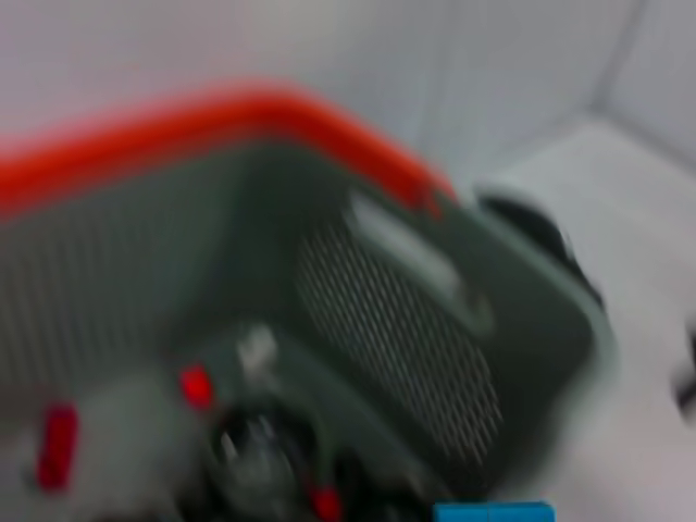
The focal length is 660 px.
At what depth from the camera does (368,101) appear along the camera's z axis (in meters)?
0.49

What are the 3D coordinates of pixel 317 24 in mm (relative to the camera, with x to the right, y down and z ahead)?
(-15, -150, 413)

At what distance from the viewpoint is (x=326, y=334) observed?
477 mm

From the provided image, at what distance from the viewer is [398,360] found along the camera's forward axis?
17.19 inches

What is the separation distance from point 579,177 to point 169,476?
1.801 feet

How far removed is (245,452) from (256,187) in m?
0.17

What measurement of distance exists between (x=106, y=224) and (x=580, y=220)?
49.7 centimetres

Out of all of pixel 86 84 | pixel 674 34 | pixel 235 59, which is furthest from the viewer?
pixel 674 34

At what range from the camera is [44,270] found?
1.173 feet

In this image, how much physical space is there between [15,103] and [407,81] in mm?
294

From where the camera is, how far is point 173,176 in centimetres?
38.1

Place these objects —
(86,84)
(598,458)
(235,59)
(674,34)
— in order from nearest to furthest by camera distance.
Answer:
(86,84) < (235,59) < (598,458) < (674,34)

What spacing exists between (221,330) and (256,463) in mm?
109

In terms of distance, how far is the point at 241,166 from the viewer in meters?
0.41

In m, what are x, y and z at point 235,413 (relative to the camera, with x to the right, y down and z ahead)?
(-0.067, 0.094, 0.420)

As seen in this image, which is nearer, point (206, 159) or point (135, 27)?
point (135, 27)

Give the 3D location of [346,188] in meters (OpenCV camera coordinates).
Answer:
(0.003, -0.047, 0.404)

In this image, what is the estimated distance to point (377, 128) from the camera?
1.707 ft

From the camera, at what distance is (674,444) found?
0.51 metres

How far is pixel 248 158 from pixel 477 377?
0.19 metres

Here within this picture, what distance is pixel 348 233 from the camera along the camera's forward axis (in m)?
0.42

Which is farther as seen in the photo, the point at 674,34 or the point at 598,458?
the point at 674,34

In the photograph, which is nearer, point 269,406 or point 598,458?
point 269,406
